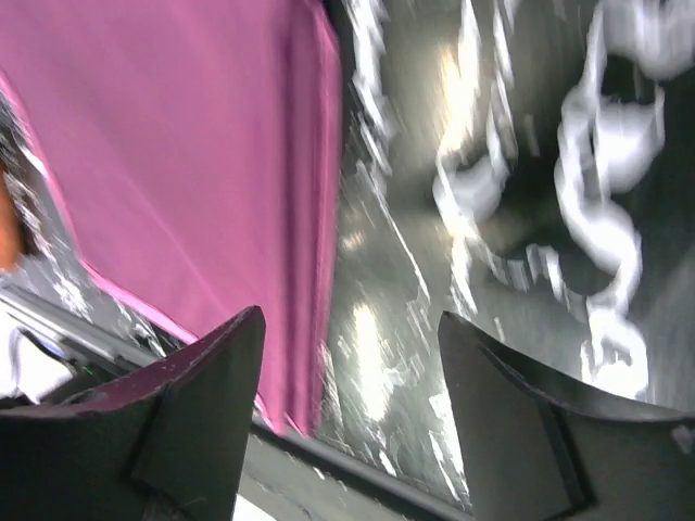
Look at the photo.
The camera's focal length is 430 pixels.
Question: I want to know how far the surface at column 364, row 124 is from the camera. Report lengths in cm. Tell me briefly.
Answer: That's 15.4 cm.

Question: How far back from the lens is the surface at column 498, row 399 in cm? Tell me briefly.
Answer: Depth: 9.0 cm.

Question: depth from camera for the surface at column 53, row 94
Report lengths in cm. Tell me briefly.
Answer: Depth: 26.5 cm.

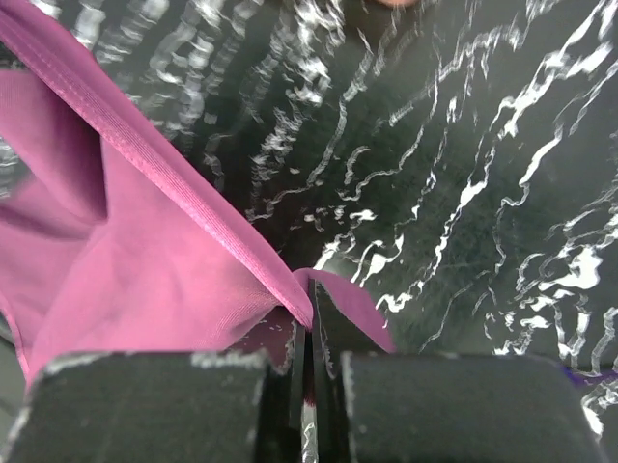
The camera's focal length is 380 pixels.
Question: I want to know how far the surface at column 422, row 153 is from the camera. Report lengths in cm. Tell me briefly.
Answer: That's 35.7 cm.

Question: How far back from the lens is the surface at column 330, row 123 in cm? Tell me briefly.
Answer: Depth: 36.6 cm.

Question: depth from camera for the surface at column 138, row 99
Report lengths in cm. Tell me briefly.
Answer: Depth: 38.7 cm.

